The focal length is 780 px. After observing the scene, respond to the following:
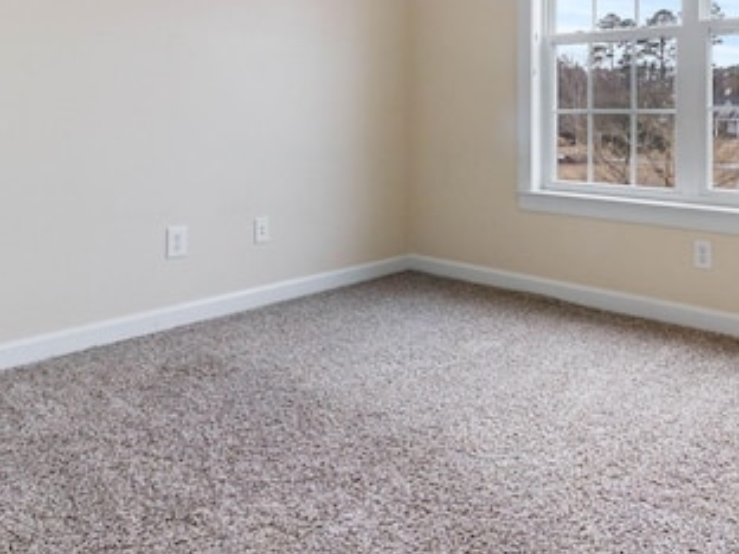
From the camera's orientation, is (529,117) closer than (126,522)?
No

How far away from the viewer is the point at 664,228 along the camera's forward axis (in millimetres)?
3262

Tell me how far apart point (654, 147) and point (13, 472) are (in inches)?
106

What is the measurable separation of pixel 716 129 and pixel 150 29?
2.40 meters

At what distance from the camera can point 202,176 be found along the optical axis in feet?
11.6

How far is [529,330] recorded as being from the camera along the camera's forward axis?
328 centimetres

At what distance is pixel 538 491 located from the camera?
6.32ft

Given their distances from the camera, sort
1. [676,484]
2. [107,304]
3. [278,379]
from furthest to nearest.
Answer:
1. [107,304]
2. [278,379]
3. [676,484]

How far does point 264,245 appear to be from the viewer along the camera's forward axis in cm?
381

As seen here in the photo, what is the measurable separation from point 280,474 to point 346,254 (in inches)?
85.7

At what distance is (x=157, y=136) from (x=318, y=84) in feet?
2.93

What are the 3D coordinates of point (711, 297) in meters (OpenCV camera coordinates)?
(1.45, 0.09, 3.13)

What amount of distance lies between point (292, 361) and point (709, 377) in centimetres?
152

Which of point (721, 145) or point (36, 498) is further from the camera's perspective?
point (721, 145)

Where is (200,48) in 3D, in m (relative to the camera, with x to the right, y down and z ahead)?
(-0.71, -0.99, 3.43)

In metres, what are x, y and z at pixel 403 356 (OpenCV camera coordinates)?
(0.14, 0.30, 3.02)

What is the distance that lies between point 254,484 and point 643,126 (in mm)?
2354

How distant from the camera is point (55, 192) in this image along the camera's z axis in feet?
10.2

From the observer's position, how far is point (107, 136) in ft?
10.6

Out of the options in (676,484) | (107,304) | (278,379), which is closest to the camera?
(676,484)

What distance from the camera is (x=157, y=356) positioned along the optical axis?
124 inches

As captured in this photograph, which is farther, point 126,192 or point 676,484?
point 126,192

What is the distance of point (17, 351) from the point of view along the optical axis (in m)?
3.09
